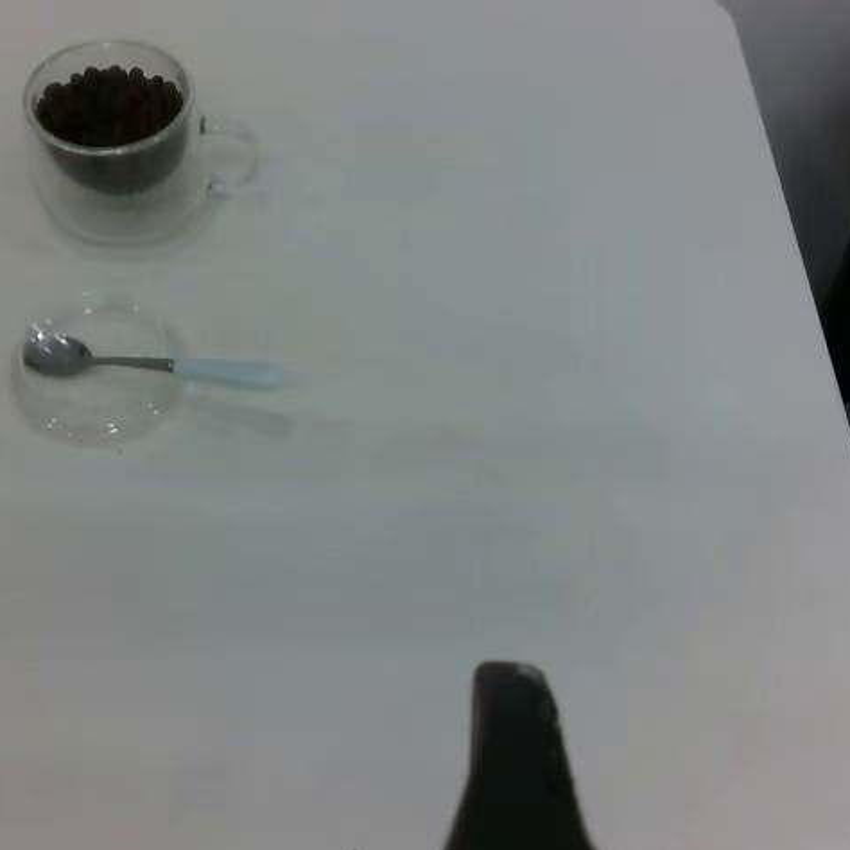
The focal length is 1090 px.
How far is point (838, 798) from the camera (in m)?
0.46
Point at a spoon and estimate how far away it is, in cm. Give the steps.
Pixel: (51, 354)
Endpoints: (23, 352), (283, 370)
Apparent span = √((283 − 23)² + (370 − 352)²) = 261 px
Physical span ≈ 13.3 cm
Depth = focal length × physical span ÷ apparent span = 1090 × 13.3 ÷ 261 = 55.5 cm
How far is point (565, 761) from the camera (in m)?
0.47
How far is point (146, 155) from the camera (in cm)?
56.1
